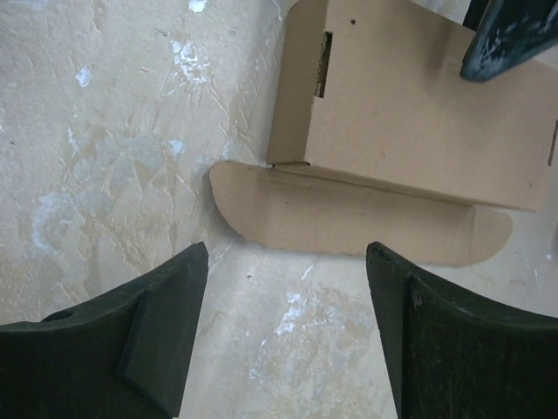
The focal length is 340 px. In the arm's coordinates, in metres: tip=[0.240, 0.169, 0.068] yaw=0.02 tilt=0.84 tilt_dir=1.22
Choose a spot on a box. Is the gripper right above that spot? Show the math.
Box: pixel (377, 111)
Where the gripper would land: (247, 229)
Gap right in the image ≈ 0.050 m
Gap up in the image ≈ 0.062 m
Image right, in the arm's axes = (cos(yaw), sin(yaw)) = (cos(0.02), sin(0.02)) = (1.000, 0.020)
Image up, in the arm's axes = (-sin(yaw), cos(yaw)) = (-0.020, 1.000)
Move = gap right * image right + gap up * image up = 0.050 * (1.000, 0.020) + 0.062 * (-0.020, 1.000) = (0.049, 0.063) m
Goal = tip + move = (0.240, 0.169) + (0.049, 0.063) = (0.289, 0.232) m
Distance to move = sqrt(0.049^2 + 0.063^2) = 0.080 m
Lined up (within 0.02 m)? 0.080 >= 0.02, so no
